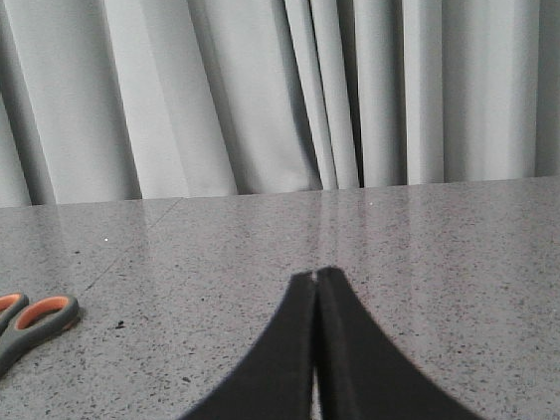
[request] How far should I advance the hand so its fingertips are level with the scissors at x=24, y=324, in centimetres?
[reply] About 19.6 cm.
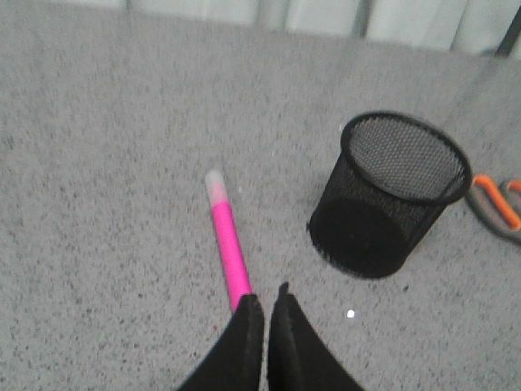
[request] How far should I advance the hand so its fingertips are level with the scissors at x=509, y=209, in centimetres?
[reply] About 28.5 cm.
